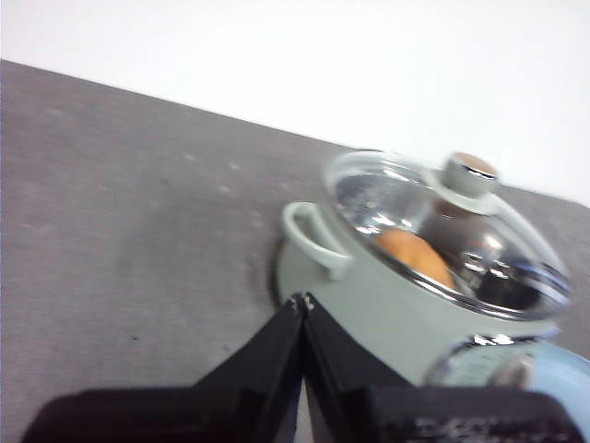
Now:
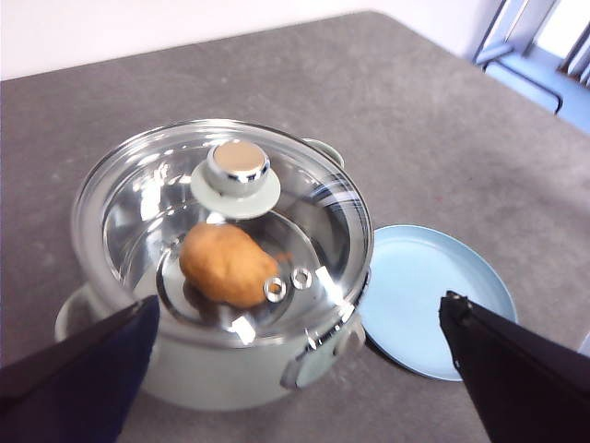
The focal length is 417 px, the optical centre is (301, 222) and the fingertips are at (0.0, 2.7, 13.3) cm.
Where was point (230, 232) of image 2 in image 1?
[423, 242]
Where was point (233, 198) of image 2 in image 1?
[456, 193]
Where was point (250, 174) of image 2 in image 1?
[483, 174]
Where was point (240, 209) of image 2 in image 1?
[457, 201]
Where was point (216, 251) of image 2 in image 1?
[408, 245]
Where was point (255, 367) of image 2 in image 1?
[419, 322]
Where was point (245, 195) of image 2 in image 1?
[466, 194]
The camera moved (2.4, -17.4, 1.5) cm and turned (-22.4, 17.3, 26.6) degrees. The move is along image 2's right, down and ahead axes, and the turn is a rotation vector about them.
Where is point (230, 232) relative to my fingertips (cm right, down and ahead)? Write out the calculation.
Match in image 1: (423, 242)
Lens distortion: small
Corrected for the turn = (423, 242) rotated by (22.4, -17.3, -26.6) degrees = (258, 49)
Shift in y = 49 − 232 = -183 px
Pixels from centre = 49 − 222 = -173 px
Depth = (focal length × move down − pixels from centre × move ahead) ÷ shift = (417 × (-17.4) − (-173) × 1.5) ÷ (-183) = (-7255.8 − (-259.5)) ÷ (-183) = -6996.3 ÷ (-183) = 38.2 cm
Right of the camera = (x − centre x) × depth ÷ focal length = (230 − 301) × 38.2 ÷ 417 = -6.5 cm
Down from the camera = (y − centre y) × depth ÷ focal length = (232 − 222) × 38.2 ÷ 417 = 0.9 cm
From the fingertips = (right, down, depth) − fingertips = (-6.5, 0.9, 38.2) − (0.0, 2.7, 13.3) = (-6.5, -1.8, 24.9) cm
Is that point where the fingertips would close? no
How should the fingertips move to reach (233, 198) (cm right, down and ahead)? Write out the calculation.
Match in image 1: (456, 193)
Lens distortion: small
Corrected for the turn = (456, 193) rotated by (22.4, -17.3, -26.6) degrees = (267, -18)
Shift in y = -18 − 198 = -216 px
Pixels from centre = -18 − 222 = -240 px
Depth = (focal length × move down − pixels from centre × move ahead) ÷ shift = (417 × (-17.4) − (-240) × 1.5) ÷ (-216) = (-7255.8 − (-360)) ÷ (-216) = -6895.8 ÷ (-216) = 31.9 cm
Right of the camera = (x − centre x) × depth ÷ focal length = (233 − 301) × 31.9 ÷ 417 = -5.2 cm
Down from the camera = (y − centre y) × depth ÷ focal length = (198 − 222) × 31.9 ÷ 417 = -1.8 cm
From the fingertips = (right, down, depth) − fingertips = (-5.2, -1.8, 31.9) − (0.0, 2.7, 13.3) = (-5.2, -4.5, 18.6) cm
Is that point where the fingertips would close? no
